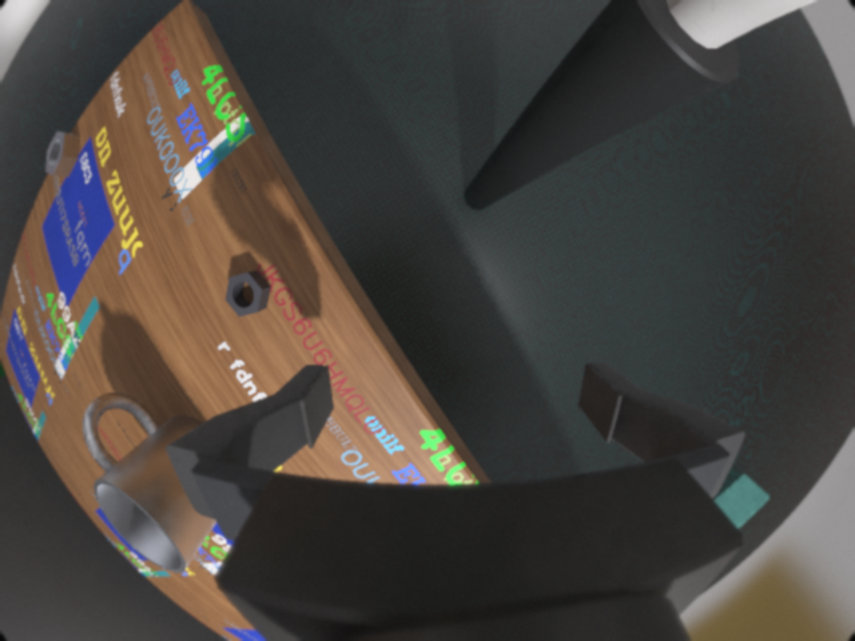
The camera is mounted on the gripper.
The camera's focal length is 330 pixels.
- What is the two-direction offset between the gripper axis and the mug, in mm?
- Move 147 mm left and 48 mm down.
- How much more must the gripper move forward for its fingers to be level with the nut @ column 238, row 293, in mm?
- Close to 28 mm.
- how far ahead along the gripper direction is the spot at pixel column 199, row 28
In mm, please.
- Around 38 mm forward.
- How far away from the viewer does the mug sit, in mm?
- 103 mm from the camera.
- Along the approach direction, how far must the gripper still advance to reach the spot at pixel column 132, row 245, in mm?
- About 32 mm, forward only.
